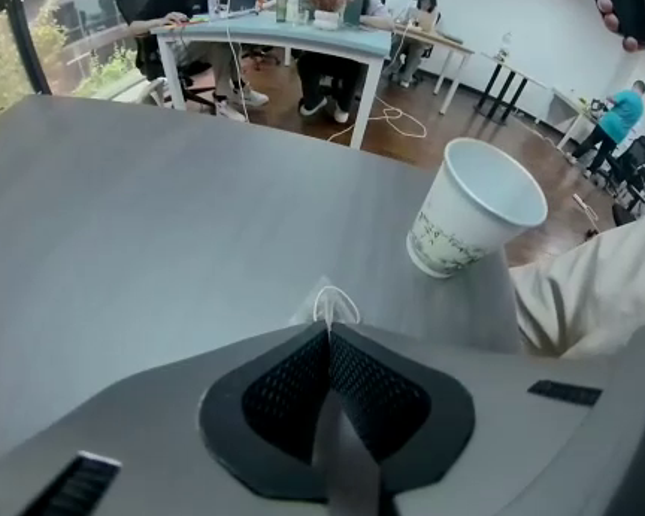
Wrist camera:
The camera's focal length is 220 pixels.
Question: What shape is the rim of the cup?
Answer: The rim of the cup is round.

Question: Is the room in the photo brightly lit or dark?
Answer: The room is brightly lit.

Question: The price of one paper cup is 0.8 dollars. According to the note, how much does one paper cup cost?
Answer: One paper cup costs 0.8 dollars.

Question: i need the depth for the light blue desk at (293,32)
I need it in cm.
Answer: 58.1

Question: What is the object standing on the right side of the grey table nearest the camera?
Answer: It is a paper cup with a leafy green pattern.

